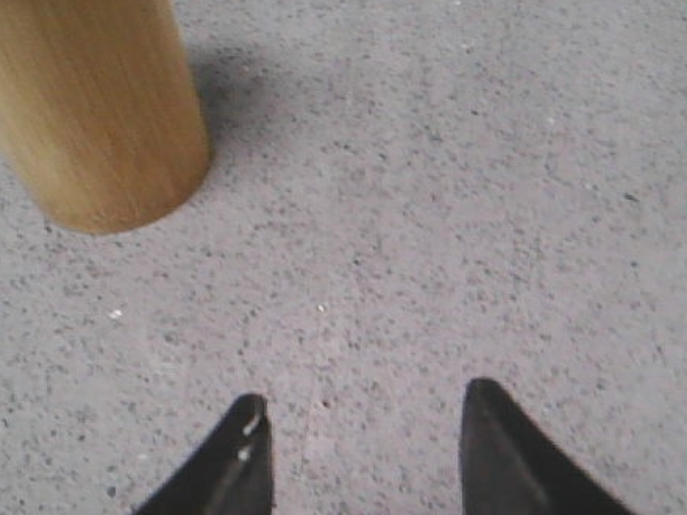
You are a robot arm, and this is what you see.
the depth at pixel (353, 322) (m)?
roughly 0.289 m
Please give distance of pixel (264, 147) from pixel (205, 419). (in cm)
roughly 12.9 cm
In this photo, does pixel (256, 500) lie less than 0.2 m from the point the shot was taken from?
yes
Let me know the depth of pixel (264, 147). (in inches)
roughly 13.6 in
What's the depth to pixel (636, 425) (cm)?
roughly 26.0 cm
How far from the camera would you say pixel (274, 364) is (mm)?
roughly 281 mm
